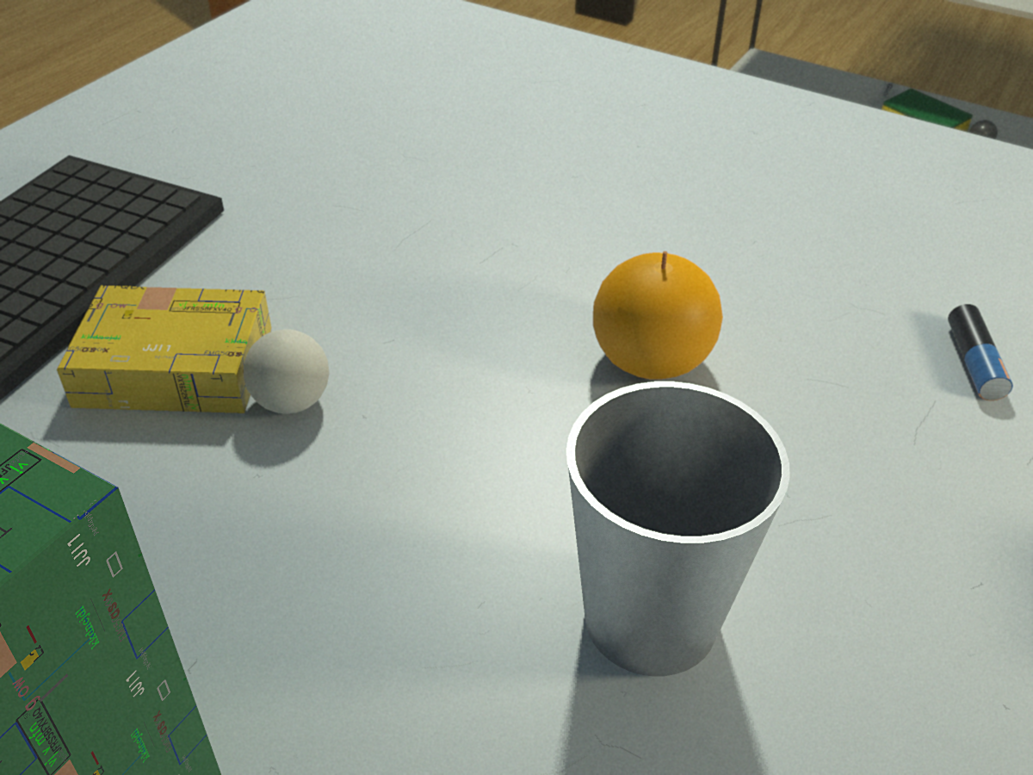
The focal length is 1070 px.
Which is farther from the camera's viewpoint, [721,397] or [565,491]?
[565,491]

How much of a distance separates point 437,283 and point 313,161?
0.17 metres

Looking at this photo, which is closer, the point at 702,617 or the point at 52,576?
the point at 52,576

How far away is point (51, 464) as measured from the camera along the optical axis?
1.022 feet

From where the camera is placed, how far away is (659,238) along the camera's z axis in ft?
2.32

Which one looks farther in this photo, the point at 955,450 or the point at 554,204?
the point at 554,204

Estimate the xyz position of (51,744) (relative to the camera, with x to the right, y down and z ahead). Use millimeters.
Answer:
(-140, 108, 322)

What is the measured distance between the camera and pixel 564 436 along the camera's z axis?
22.50 inches

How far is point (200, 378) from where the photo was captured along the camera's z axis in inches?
22.20

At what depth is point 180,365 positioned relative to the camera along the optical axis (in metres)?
0.56

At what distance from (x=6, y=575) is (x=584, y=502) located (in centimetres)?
19.9

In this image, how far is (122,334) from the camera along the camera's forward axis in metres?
0.58

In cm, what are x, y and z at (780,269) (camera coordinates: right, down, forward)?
(17.0, -7.6, 68.5)

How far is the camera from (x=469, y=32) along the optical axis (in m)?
0.94

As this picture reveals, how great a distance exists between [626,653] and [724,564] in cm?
7.9

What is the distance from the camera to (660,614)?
0.42 metres

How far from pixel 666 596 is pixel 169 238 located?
425mm

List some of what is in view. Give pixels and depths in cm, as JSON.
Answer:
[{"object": "box", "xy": [164, 350], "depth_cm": 57.4}, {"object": "battery", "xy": [980, 352], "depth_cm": 60.0}]
